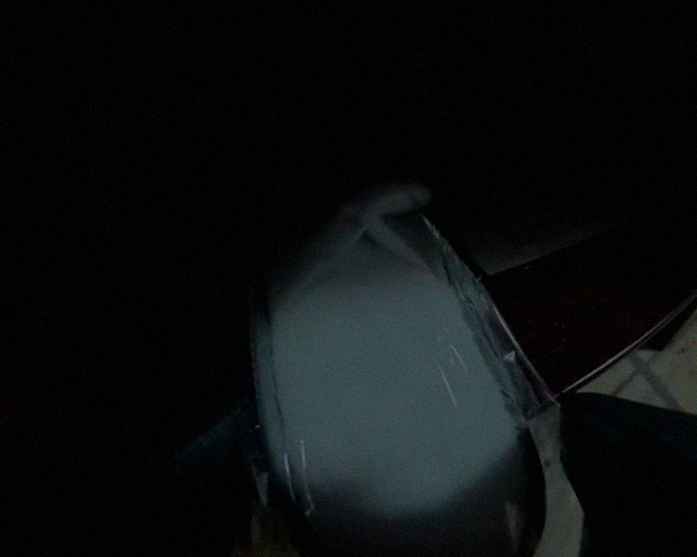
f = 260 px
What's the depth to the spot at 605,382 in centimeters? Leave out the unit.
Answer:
16.8
